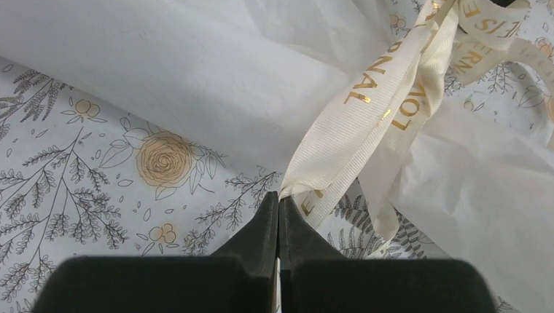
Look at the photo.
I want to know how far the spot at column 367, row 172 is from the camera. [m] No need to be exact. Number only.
0.17
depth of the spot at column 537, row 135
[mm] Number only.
245
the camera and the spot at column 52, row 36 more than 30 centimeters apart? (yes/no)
no
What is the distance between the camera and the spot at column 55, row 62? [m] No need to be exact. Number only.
0.16
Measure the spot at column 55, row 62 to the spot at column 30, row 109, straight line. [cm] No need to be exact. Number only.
10
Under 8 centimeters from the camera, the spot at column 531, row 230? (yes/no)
no
